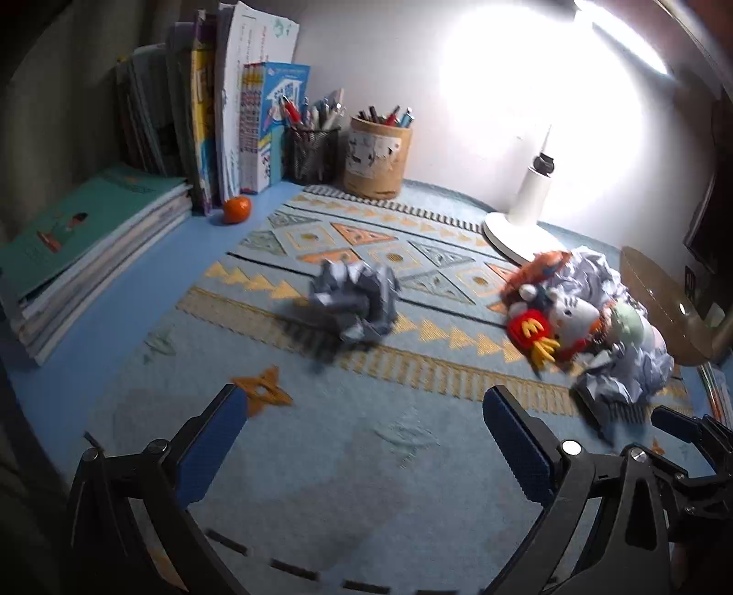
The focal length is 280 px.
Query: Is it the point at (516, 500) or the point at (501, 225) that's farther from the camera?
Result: The point at (501, 225)
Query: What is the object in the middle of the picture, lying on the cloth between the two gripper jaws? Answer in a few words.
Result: A crumpled ball of paper
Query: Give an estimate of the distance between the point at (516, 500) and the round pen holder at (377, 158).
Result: 41.8 centimetres
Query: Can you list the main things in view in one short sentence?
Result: There are books, two pen holders, a small orange ball-like object, a lamp, crumpled paper, small plush toys, a brown bowl-like dish, a patterned cloth and a black gripper.
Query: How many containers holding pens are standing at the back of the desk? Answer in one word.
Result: Two
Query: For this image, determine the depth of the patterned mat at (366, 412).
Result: 17.5 centimetres
